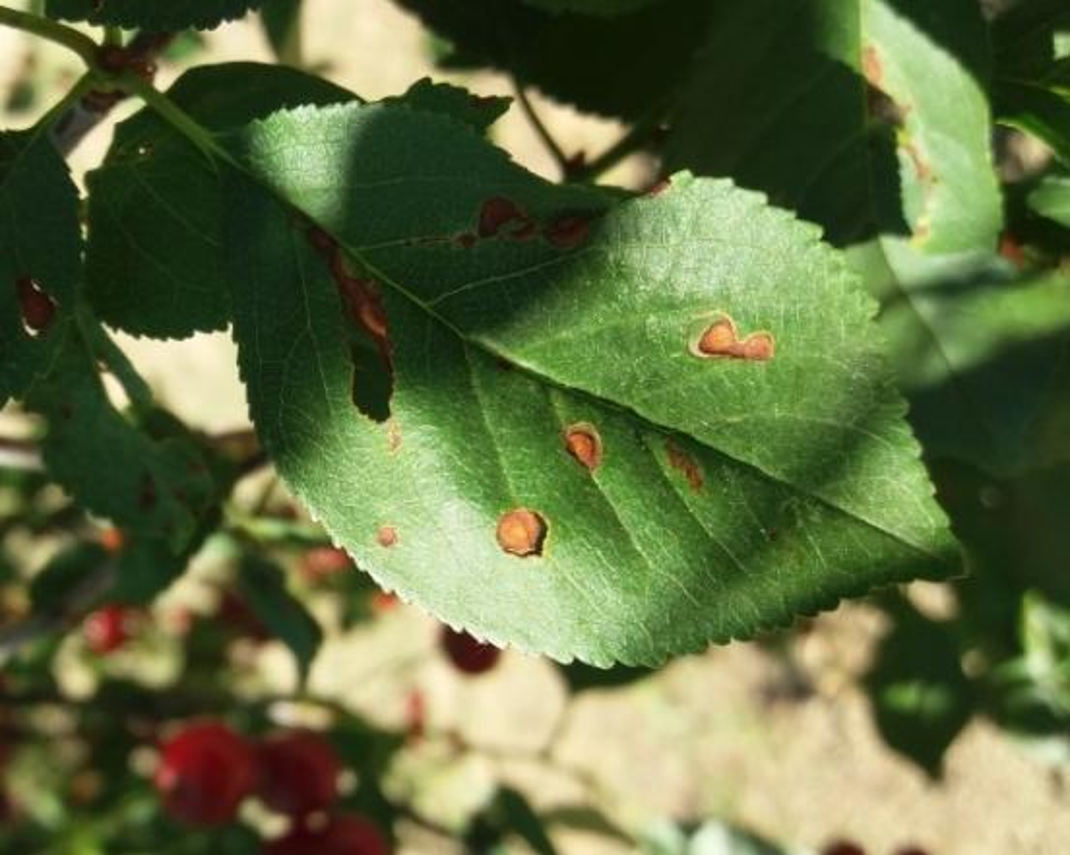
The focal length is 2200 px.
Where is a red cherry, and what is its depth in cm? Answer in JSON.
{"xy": [204, 774], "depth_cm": 36.3}
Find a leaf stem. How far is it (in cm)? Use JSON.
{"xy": [541, 130], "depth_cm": 26.4}
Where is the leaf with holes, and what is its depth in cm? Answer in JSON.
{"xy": [566, 390], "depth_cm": 19.1}
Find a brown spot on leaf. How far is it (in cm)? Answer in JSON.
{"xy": [733, 344], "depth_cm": 18.8}
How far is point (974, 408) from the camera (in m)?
0.237
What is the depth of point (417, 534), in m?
0.190
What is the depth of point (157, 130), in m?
0.205
